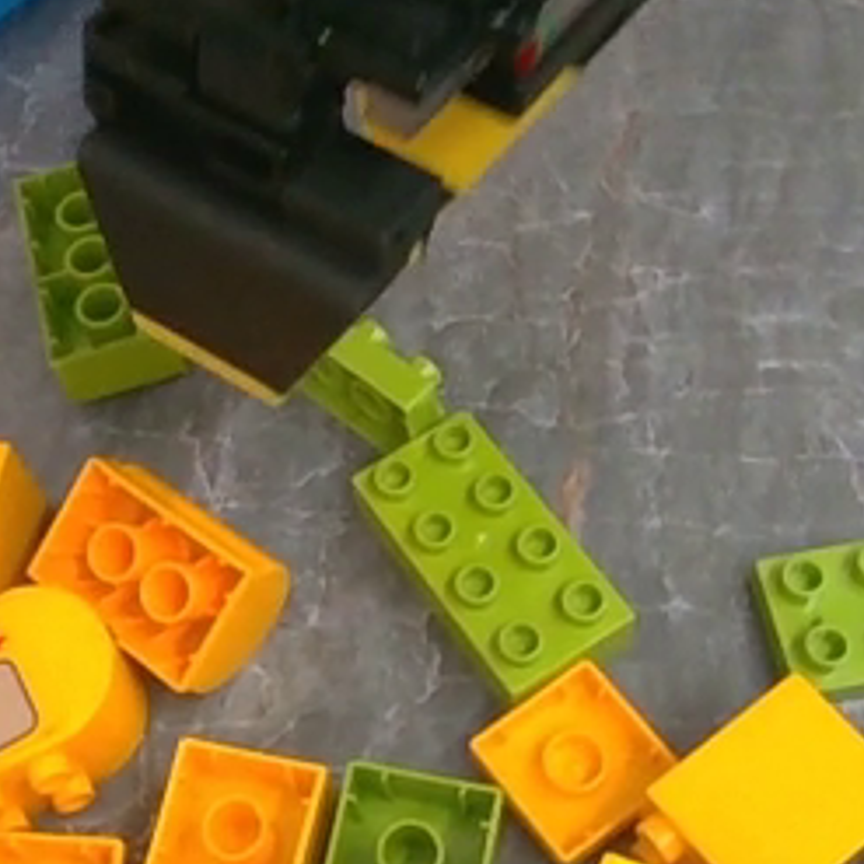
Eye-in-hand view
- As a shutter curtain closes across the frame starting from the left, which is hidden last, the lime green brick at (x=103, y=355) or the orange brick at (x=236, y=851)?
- The orange brick.
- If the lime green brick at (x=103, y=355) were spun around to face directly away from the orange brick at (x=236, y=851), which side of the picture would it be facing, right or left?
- Left.
